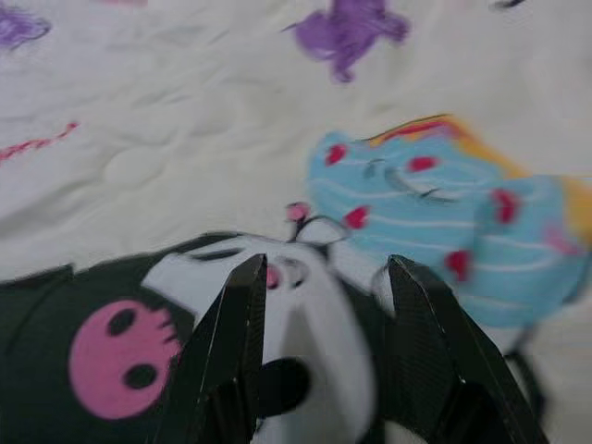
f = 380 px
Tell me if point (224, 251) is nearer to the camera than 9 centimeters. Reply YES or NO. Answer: NO
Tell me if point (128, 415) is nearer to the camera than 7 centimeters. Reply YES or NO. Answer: NO
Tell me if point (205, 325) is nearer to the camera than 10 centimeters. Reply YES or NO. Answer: YES
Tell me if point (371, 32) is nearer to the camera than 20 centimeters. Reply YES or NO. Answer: NO
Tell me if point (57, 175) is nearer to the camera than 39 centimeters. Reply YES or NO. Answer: YES
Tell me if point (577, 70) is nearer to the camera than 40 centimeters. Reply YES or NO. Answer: YES
